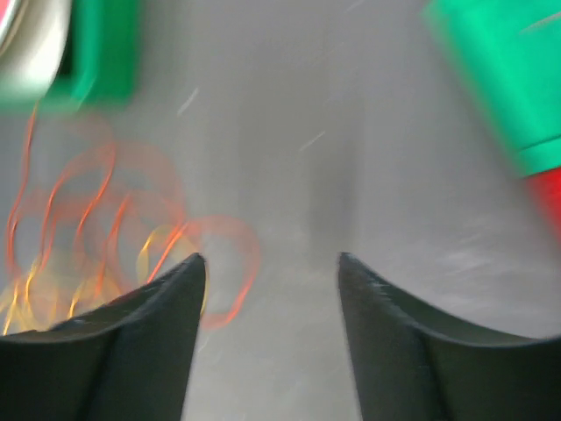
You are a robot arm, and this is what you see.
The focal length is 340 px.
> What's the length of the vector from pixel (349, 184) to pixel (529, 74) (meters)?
0.124
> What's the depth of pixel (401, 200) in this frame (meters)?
0.249
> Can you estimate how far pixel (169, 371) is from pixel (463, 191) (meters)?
0.220
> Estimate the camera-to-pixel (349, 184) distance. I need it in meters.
0.259
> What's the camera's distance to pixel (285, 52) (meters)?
0.266
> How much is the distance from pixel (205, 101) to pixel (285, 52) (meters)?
0.077
